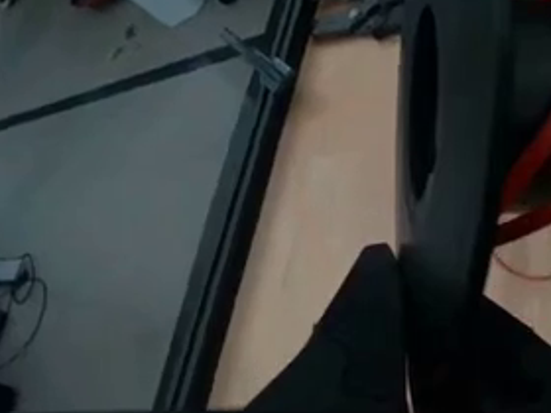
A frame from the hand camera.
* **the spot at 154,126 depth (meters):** 2.26
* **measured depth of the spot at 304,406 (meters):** 0.06
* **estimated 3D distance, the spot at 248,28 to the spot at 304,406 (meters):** 2.16
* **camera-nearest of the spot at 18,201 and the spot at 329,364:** spot at 329,364
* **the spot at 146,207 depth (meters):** 2.07
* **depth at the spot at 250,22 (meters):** 2.14
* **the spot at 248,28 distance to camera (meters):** 2.13
